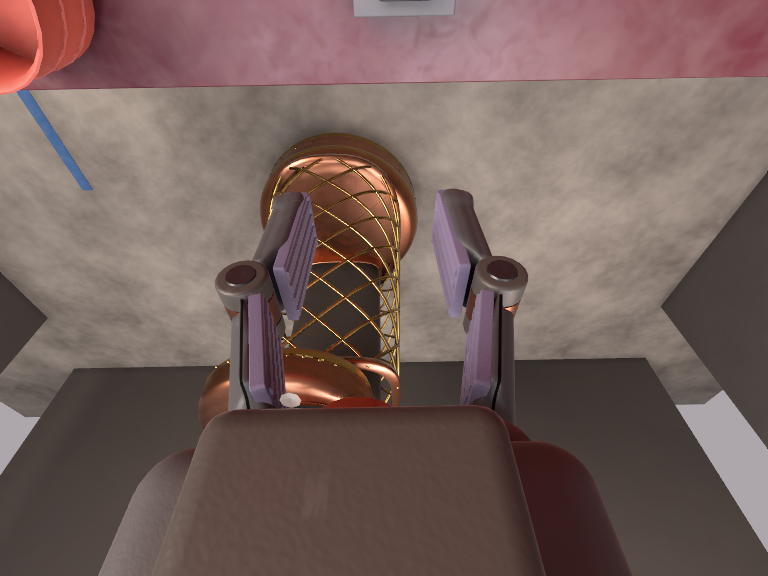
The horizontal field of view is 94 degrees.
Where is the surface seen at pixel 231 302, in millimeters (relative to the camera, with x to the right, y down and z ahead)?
(-42, 4, 99)

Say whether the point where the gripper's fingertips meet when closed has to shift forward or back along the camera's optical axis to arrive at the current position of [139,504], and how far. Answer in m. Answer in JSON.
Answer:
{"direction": "back", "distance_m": 0.085}

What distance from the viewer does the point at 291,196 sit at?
131 millimetres

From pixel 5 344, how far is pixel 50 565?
97.9 cm

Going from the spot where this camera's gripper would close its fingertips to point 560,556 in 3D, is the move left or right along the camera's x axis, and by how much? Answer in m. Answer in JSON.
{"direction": "right", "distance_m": 0.026}

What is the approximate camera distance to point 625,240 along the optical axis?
1555mm

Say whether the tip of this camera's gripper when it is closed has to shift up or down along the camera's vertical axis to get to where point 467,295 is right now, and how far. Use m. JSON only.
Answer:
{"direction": "down", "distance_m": 0.022}

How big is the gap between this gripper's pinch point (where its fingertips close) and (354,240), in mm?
1165

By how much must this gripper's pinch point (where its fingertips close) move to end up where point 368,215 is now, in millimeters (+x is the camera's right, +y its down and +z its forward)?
(-49, -226, 1077)

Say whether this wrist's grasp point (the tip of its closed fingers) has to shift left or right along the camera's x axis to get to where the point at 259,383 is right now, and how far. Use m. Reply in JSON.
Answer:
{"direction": "left", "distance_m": 0.023}

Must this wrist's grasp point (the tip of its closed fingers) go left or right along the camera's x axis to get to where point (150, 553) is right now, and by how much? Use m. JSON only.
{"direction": "left", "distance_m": 0.026}

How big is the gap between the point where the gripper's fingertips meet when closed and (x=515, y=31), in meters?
0.41

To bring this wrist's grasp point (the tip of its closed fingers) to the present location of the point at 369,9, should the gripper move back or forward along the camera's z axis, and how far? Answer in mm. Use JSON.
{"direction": "forward", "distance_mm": 216}

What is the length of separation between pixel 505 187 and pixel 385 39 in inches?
42.14

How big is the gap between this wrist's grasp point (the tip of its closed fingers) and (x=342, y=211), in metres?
1.10

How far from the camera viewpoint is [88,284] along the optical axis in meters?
1.70

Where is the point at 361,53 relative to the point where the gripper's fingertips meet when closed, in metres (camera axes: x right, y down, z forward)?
(-0.022, -0.253, 0.280)

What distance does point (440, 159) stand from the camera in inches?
50.56

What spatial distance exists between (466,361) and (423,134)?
125.2cm

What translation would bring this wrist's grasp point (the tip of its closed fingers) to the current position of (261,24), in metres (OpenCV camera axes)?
(-0.131, -0.271, 0.260)
